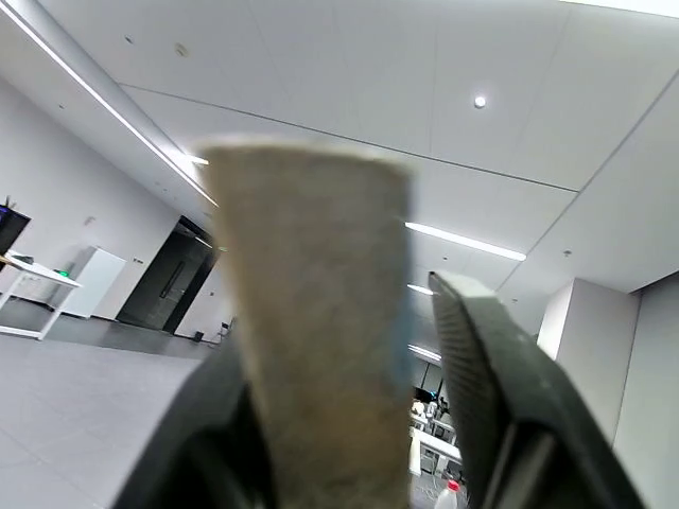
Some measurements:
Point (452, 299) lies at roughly 3 inches from the camera.
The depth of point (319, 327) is 2 inches.
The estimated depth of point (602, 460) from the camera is 2 inches.
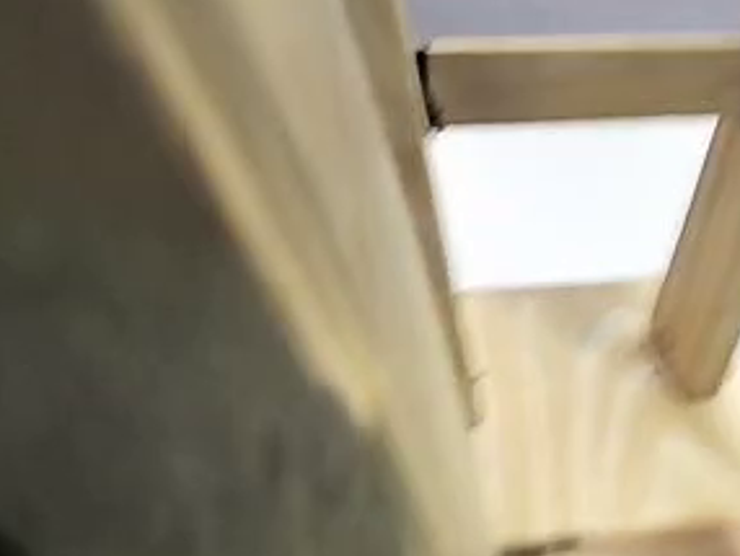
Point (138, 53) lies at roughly 2 inches from the camera.
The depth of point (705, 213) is 10 inches.
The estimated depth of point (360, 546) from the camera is 3 inches.
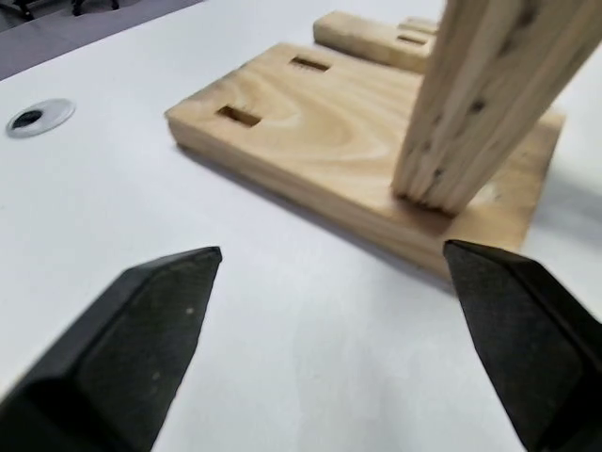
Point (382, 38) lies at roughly 11 inches from the camera.
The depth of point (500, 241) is 6 inches.
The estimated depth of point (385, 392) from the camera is 5 inches.
